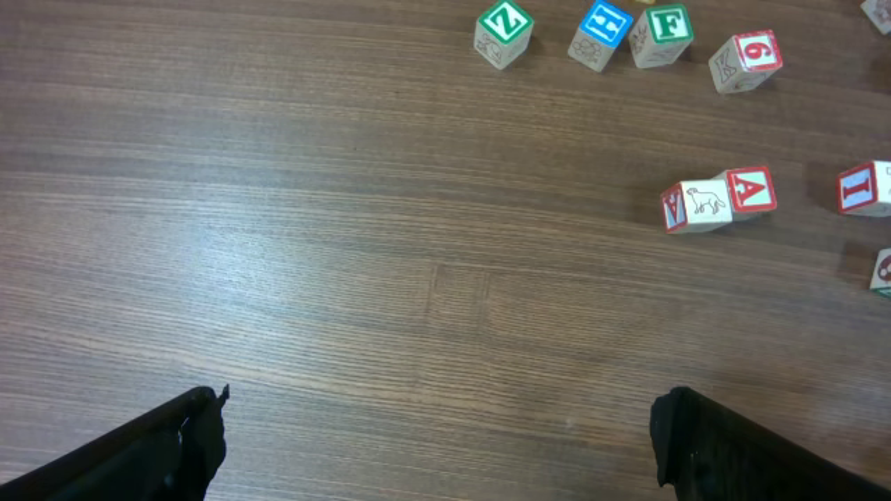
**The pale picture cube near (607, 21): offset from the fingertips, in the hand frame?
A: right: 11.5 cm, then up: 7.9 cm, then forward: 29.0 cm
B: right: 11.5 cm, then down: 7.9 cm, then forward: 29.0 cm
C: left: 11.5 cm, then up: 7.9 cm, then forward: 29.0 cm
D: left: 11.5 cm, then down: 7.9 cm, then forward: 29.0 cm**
A

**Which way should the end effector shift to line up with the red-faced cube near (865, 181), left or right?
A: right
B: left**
A

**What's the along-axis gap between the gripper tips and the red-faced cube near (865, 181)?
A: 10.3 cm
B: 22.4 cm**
B

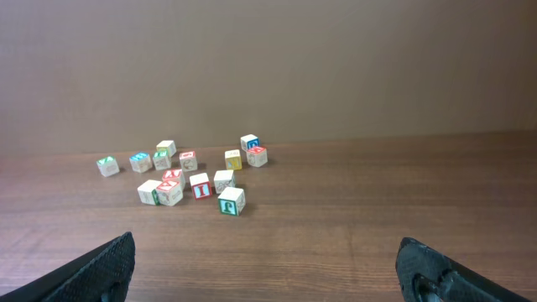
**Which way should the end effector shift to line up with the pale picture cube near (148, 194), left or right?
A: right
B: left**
B

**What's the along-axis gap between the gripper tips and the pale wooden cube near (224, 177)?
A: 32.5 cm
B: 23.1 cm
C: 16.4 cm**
A

